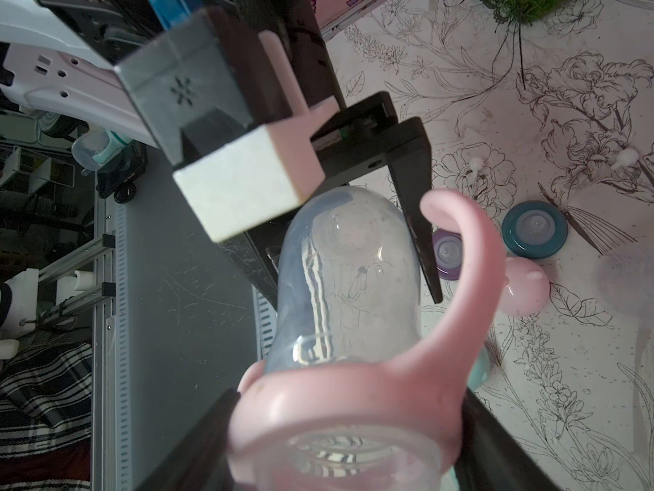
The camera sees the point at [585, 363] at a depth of 30.7 cm.
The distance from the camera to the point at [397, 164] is 13.4 cm.
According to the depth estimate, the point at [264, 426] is 6.8 cm from the camera.
